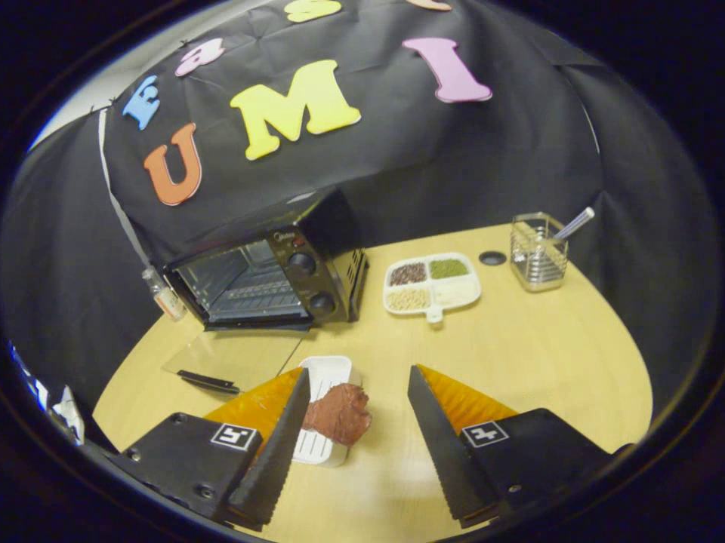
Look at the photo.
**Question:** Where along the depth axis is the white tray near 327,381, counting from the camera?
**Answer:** 25 cm

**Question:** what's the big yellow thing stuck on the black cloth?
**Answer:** a letter m

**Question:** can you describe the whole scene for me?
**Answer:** a light wooden table stands in front of a black cloth with colorful letters on it. on the table there's a black toaster oven with its glass door open, a white divided dish of what look like beans or grains, a wire basket, and a white tray with a reddish-brown piece that looks like meat. two black and orange gripper fingers reach in from the bottom.

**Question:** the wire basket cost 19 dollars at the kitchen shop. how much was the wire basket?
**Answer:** 19 dollars

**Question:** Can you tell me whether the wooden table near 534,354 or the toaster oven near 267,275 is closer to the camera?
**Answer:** the wooden table

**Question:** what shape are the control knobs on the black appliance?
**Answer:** round

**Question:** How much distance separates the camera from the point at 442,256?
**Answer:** 45 cm

